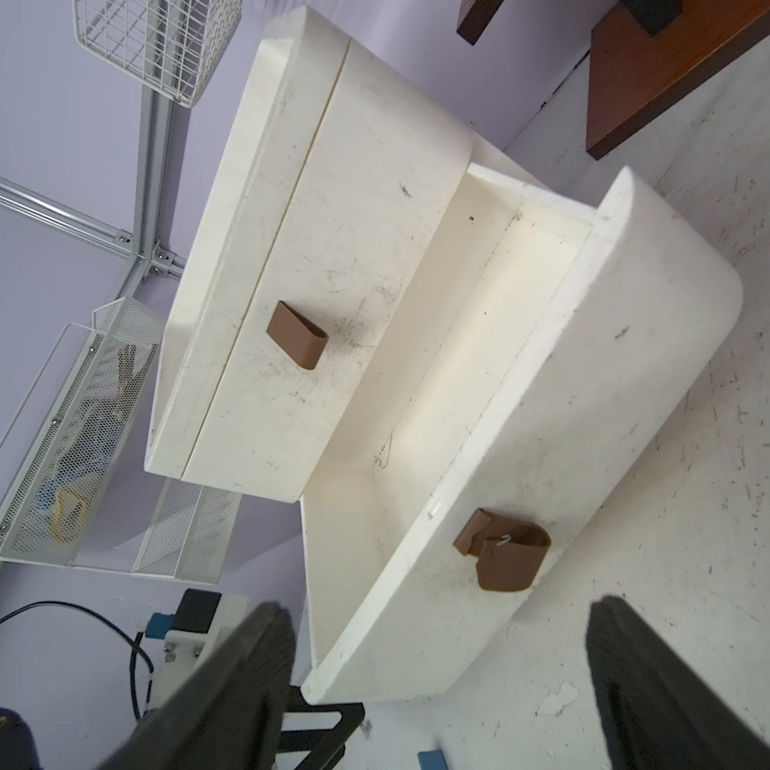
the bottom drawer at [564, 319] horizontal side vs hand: Right
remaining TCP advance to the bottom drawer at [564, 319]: 7.9 centimeters
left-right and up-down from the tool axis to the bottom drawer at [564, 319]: Right: 4.3 centimeters, then up: 3.8 centimeters
